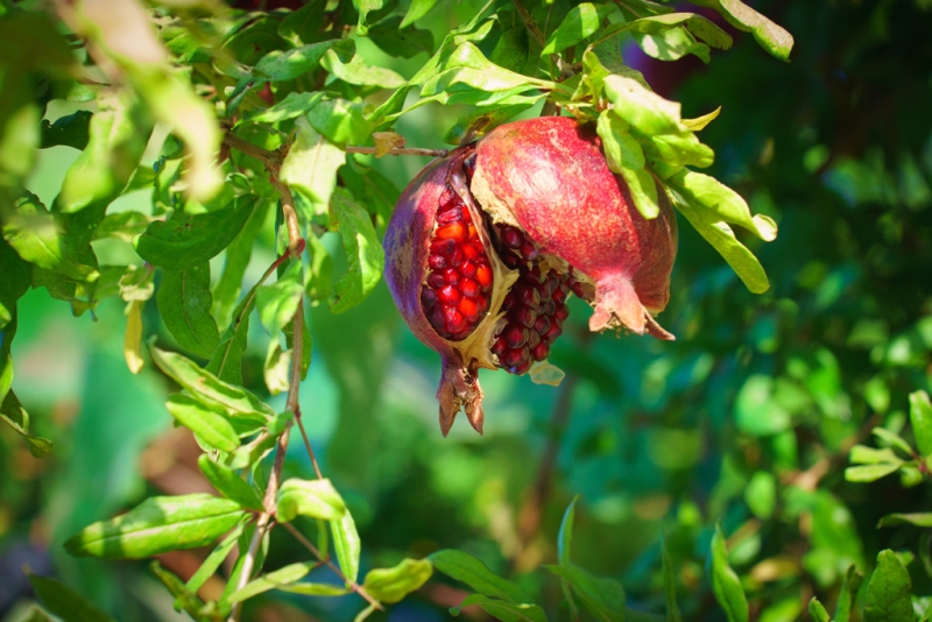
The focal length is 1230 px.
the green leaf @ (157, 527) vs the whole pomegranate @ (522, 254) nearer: green leaf
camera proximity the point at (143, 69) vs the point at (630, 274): point at (143, 69)
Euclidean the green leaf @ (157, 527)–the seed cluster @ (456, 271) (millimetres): 137
